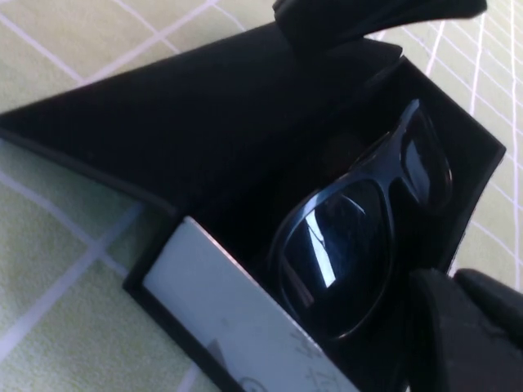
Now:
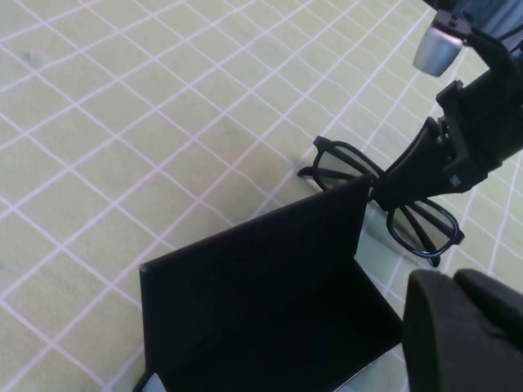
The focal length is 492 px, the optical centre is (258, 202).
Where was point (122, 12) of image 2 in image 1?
out of view
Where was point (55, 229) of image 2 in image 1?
out of view
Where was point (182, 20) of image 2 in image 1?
out of view
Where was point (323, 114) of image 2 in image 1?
out of view
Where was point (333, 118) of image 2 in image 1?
out of view
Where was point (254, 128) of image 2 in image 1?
out of view
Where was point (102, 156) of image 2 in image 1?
out of view
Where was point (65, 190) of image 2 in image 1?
out of view
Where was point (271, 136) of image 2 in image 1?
out of view
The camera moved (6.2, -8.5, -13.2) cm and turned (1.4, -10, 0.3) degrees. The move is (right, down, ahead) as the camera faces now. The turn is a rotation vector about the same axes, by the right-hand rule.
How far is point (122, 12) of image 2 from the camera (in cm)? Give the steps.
Match in image 1: out of view, so can't triangulate
Depth by eye ≈ 44.9 cm
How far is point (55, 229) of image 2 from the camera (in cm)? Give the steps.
Match in image 1: out of view, so can't triangulate
Depth by eye ≈ 30.7 cm
